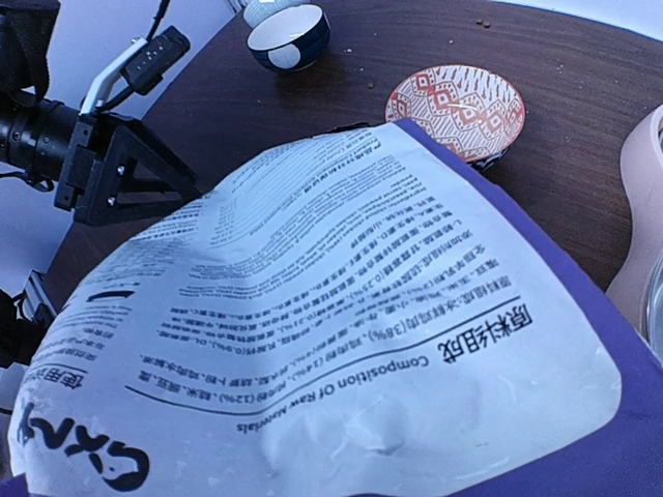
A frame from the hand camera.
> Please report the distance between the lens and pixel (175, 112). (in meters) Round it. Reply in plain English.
The camera is separated from pixel (175, 112) by 0.51 meters.
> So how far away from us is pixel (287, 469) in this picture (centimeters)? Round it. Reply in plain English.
Looking through the camera, pixel (287, 469) is about 7 centimeters away.
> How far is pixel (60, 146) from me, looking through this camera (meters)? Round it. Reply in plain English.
Looking through the camera, pixel (60, 146) is about 0.18 meters away.
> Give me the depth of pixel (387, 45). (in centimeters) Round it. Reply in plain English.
Measured from the camera, pixel (387, 45) is 41 centimeters away.
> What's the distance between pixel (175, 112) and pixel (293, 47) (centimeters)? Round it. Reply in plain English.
Between pixel (175, 112) and pixel (293, 47), the distance is 25 centimeters.
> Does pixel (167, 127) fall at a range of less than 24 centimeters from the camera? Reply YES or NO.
NO.
